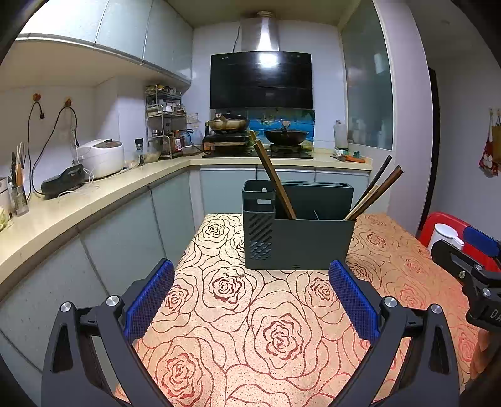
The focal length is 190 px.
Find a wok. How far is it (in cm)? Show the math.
Location: (285, 136)
Endpoints: (264, 131), (303, 141)
Size in pixels = √((303 - 264)² + (141 - 131)²) = 40 px
True size ≈ 28.2 cm
Depth = focal length × true size / size in pixels = 190 × 28.2 / 40 = 133.9 cm
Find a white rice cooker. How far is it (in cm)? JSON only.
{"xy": [102, 158], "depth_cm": 76.5}
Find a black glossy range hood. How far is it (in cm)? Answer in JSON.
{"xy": [261, 81], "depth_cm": 133.1}
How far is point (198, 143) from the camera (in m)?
1.600
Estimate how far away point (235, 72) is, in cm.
131.5
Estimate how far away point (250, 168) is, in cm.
117.7
